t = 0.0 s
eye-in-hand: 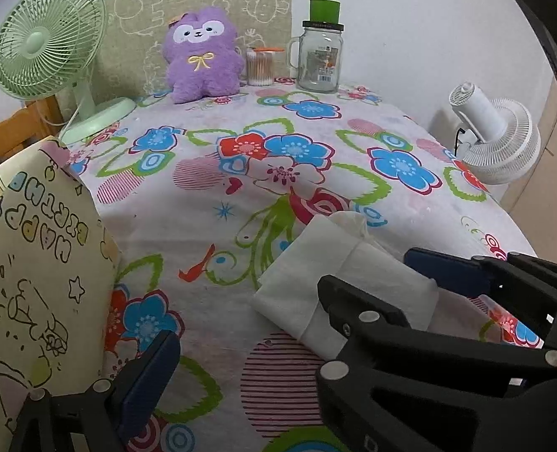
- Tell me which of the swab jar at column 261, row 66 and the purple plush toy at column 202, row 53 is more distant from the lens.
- The swab jar
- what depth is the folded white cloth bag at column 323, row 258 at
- 13.1 cm
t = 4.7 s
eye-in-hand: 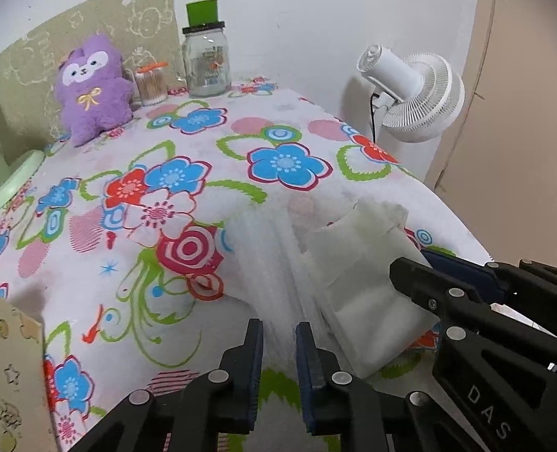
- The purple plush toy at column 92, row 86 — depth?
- 29.9 cm
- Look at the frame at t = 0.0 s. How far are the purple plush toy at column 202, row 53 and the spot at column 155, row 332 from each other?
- 43.2 cm
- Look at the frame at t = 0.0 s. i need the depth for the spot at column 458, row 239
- 17.5 cm
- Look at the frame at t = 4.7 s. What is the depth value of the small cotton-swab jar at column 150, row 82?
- 38.4 cm
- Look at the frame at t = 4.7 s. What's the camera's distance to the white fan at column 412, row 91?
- 52.9 cm
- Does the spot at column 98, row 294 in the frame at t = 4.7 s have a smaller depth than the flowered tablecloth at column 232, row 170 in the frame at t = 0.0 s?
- Yes
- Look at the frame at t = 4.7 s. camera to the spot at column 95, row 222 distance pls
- 20.4 cm
